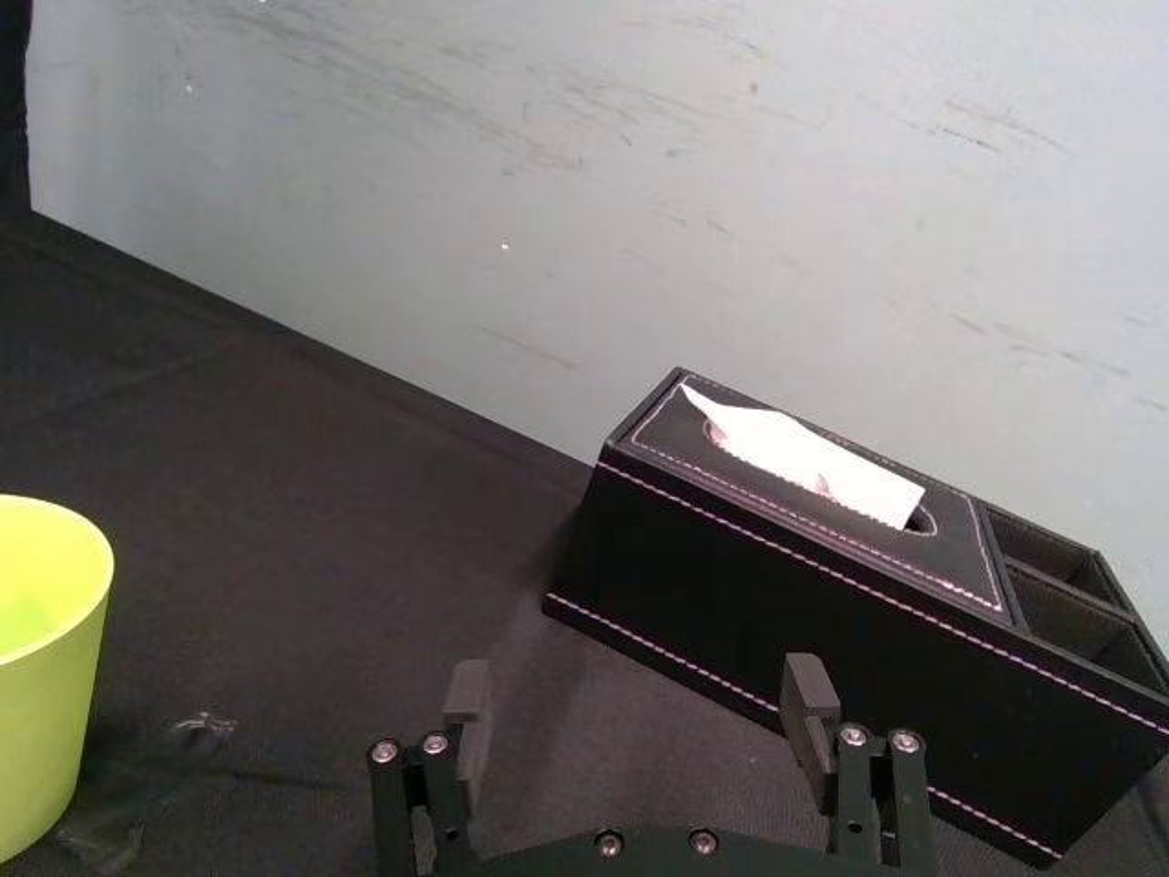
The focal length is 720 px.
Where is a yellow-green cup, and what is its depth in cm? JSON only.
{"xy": [37, 660], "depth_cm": 15.5}
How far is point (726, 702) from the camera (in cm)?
32.2
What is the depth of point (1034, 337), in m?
0.598
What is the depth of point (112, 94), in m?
0.810
